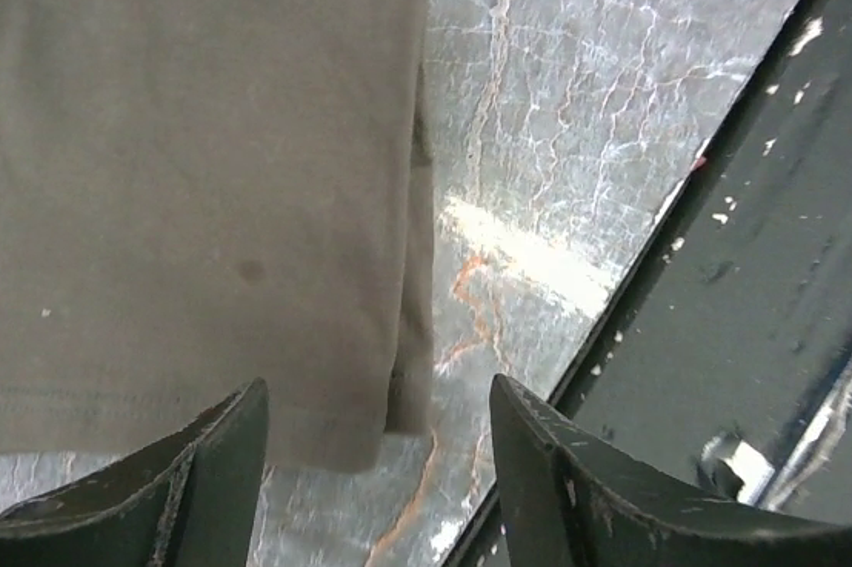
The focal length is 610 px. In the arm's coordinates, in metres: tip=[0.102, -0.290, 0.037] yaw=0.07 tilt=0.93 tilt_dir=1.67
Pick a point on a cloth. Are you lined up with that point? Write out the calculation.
Cloth: pixel (159, 168)
Spot straight below the gripper: (382, 388)
Gap right in the image ≈ -0.066 m
Gap up in the image ≈ 0.065 m
Image right, in the arm's axes = (cos(yaw), sin(yaw)) = (cos(0.07), sin(0.07)) = (0.998, 0.070)
Image up, in the arm's axes = (-sin(yaw), cos(yaw)) = (-0.070, 0.998)
Move = gap right · image right + gap up · image up = -0.066 · (0.998, 0.070) + 0.065 · (-0.070, 0.998) = (-0.070, 0.060) m
New position = tip + move = (0.102, -0.290) + (-0.070, 0.060) = (0.032, -0.230) m
Length of the move = √((-0.070)² + 0.060²) = 0.092 m
Lined up (within 0.02 m)? 0.092 ≥ 0.02, so no
